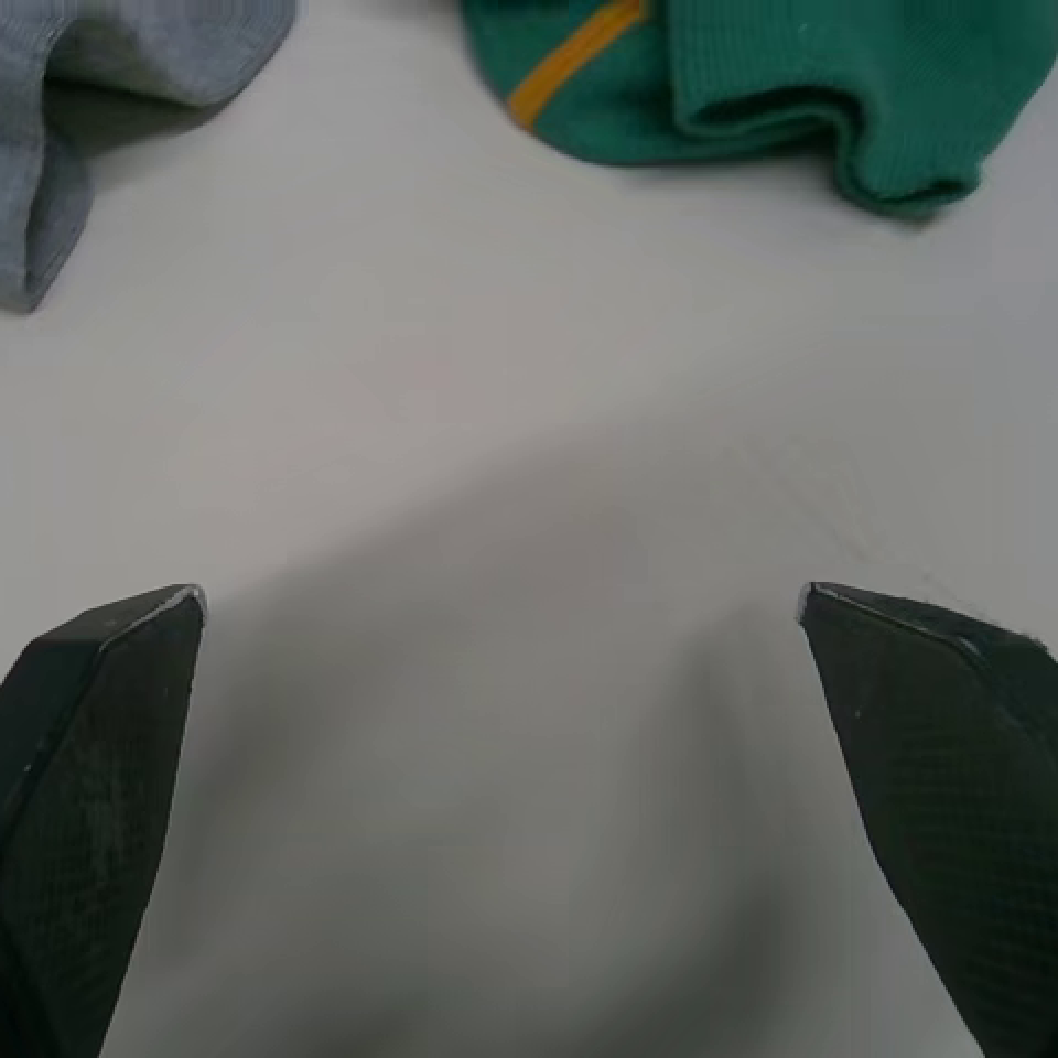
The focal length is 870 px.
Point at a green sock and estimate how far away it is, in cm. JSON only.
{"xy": [759, 76], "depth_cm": 14.8}
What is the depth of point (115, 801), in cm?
7.4
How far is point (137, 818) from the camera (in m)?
0.079
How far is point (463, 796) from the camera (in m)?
0.116
